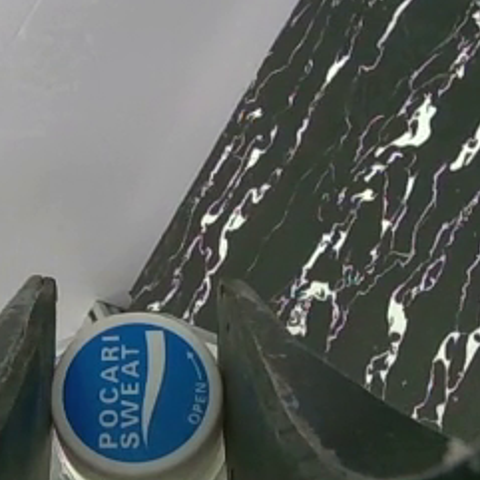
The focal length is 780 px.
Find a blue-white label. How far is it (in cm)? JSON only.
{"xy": [138, 389], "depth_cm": 12.5}
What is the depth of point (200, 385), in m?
0.126
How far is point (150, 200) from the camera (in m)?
0.836
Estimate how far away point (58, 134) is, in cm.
77.8
